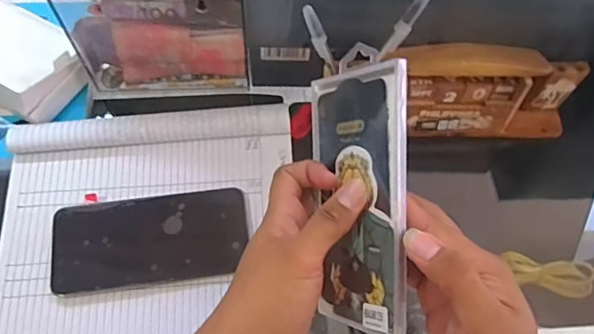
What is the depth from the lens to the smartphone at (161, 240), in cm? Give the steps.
Opposite edges: (51, 252), (248, 231)
True size across the view ≈ 17.0 cm
Size in pixels = sqrt((248 - 51)^2 + (252 - 231)^2) = 198 px
Focal length ≈ 500 px
Distance from the camera = focal length * true size / size in pixels = 500 * 17.0 / 198 = 42.9 cm
